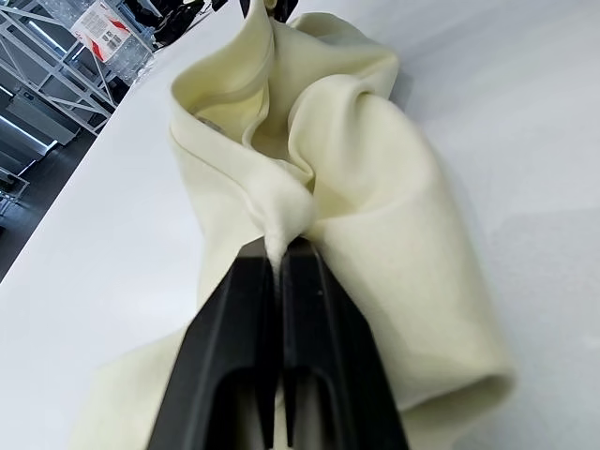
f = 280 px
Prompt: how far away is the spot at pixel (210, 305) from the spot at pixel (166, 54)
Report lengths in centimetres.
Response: Close to 78.6 cm.

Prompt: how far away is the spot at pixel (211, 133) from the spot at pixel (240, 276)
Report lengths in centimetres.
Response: Close to 6.9 cm.

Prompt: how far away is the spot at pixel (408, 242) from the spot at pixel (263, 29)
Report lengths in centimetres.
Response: Close to 12.1 cm.

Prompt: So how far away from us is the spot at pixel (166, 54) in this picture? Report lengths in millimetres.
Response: It's 655 mm away.

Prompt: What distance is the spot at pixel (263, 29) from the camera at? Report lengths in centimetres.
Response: Approximately 13.3 cm.

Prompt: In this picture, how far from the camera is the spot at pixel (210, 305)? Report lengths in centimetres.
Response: Somewhere near 6.4 cm.

